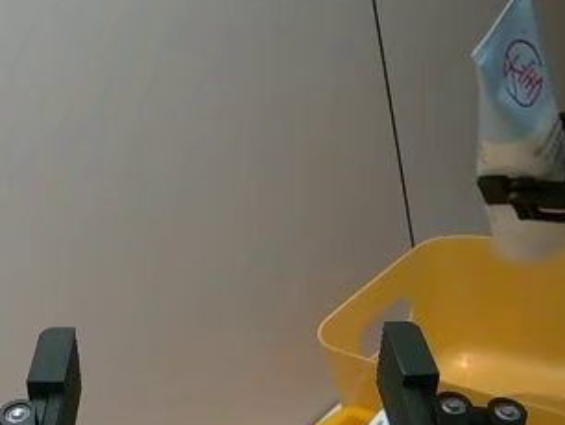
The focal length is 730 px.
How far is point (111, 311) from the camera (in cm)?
48.3
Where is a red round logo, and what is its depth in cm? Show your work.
Position in the image: (525, 78)
Edge pixels: (523, 39), (523, 106)
Size in the image = 106 - 39 = 67 px
True size ~ 3.6 cm
Depth = focal length * true size / size in the image = 730 * 3.6 / 67 = 39.2 cm
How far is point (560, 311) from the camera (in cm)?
59.8
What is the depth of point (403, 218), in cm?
70.3
